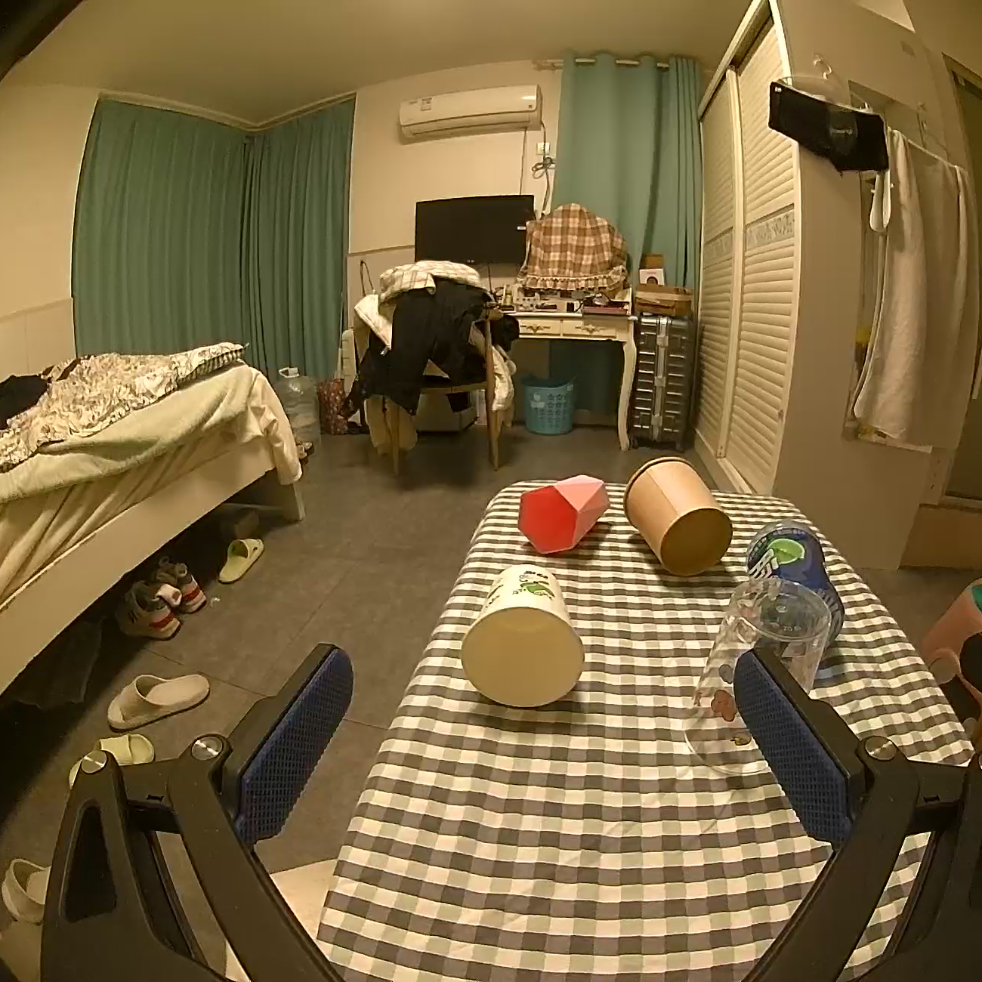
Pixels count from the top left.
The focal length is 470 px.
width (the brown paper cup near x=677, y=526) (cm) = 8
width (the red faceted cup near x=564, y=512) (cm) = 6
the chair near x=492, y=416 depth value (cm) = 200
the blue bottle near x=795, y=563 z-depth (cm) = 31
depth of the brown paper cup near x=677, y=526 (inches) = 15
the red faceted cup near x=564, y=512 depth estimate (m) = 0.42
